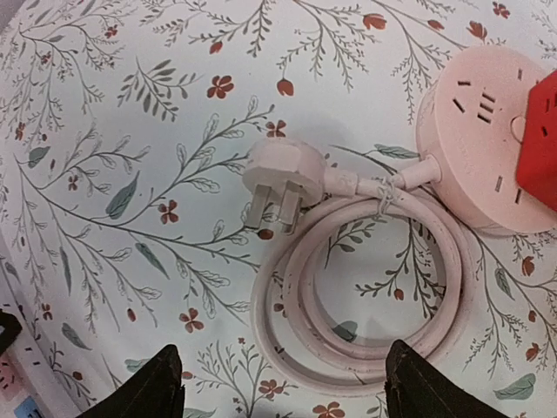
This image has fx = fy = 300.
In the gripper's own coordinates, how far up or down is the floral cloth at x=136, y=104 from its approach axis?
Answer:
Up: 7.7 centimeters
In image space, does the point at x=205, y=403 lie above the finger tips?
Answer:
No
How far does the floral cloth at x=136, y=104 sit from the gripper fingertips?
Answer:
17.4 centimeters
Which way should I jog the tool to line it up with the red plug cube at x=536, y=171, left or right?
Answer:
Right
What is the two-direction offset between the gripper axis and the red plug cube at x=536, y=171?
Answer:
Right: 10.7 centimeters / up: 6.2 centimeters
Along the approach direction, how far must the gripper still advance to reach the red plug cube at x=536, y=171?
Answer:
2.6 centimeters
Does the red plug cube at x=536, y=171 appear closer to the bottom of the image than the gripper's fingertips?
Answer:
No
